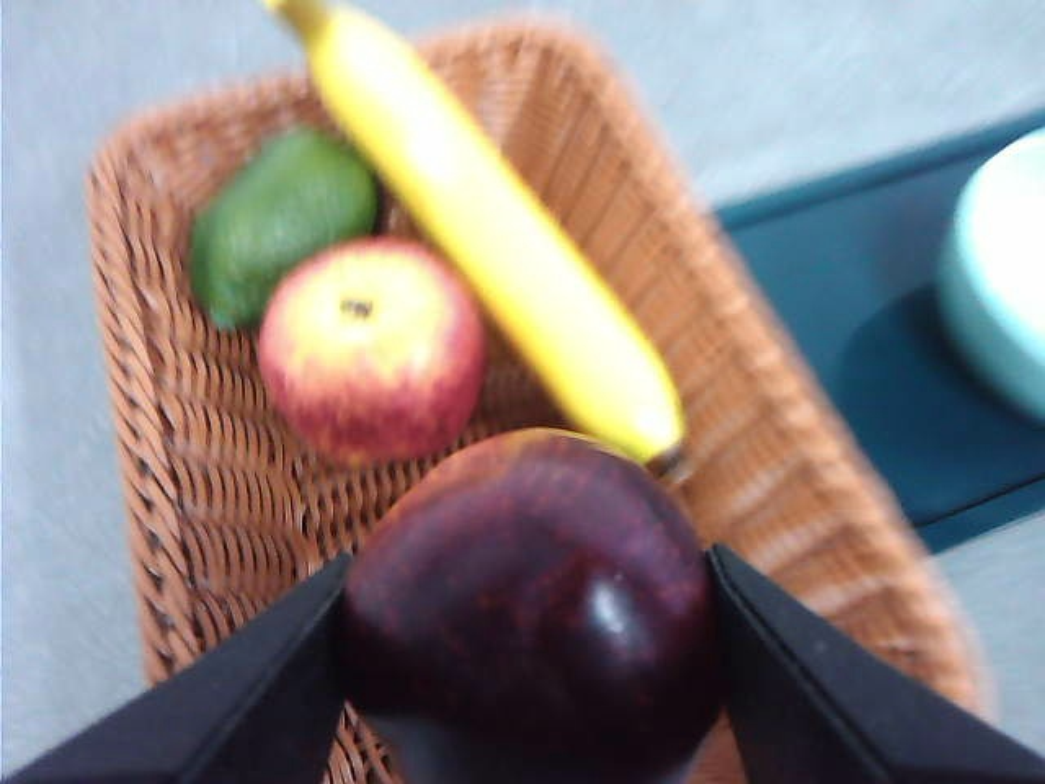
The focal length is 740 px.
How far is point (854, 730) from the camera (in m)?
0.075
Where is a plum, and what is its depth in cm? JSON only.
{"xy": [531, 605], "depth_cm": 8.7}
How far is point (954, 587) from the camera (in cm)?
25.7
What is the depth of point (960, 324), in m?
0.273
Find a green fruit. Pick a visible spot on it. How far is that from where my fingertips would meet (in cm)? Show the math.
Where the fingertips would meet: pixel (540, 570), depth ≈ 12.3 cm
Green fruit: pixel (281, 198), depth ≈ 25.4 cm
Ahead = object depth - fingertip depth = 25.4 - 12.3 = 13.1 cm
Right of the fingertips ≈ -8.7 cm
Down from the fingertips ≈ -9.6 cm
Straight-line distance = √(ahead² + right² + down²) = √(13.1² + (-8.7)² + (-9.6)²) = 18.4 cm
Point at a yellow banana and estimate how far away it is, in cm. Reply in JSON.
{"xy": [490, 245], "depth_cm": 25.4}
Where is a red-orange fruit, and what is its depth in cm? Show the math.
Position in the image: (374, 345)
Opposite edges: (258, 350), (484, 350)
Apparent size = 484 - 258 = 226 px
Physical size ≈ 6.7 cm
Depth = focal length × physical size / apparent size = 740 × 6.7 / 226 = 21.9 cm
